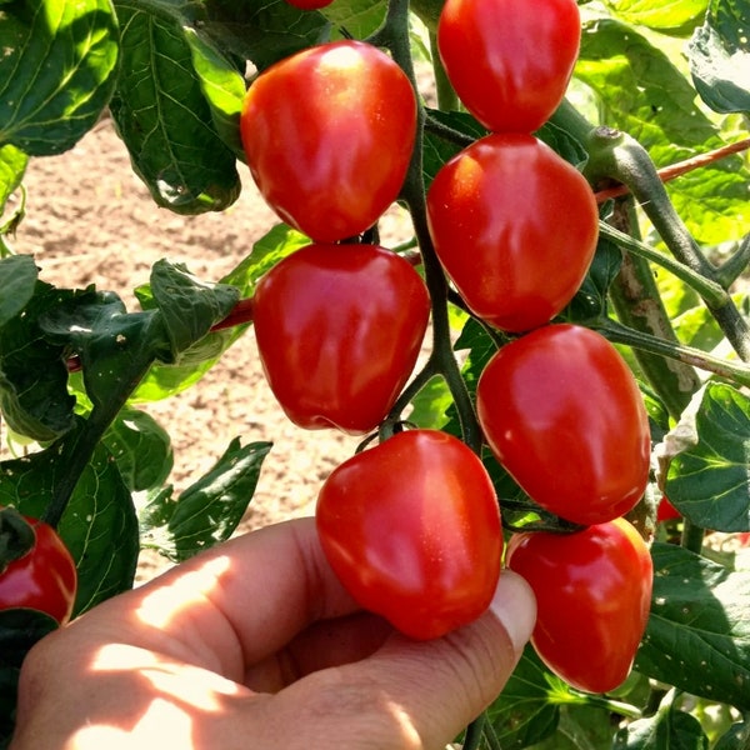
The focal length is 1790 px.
- Could you estimate how far the red tomato at (414, 533) is from the camera? Answer in a sentence.
- It's roughly 428 millimeters from the lens.
- Is the red tomato at (414, 533)'s width bigger than 26 millimeters?
- Yes.
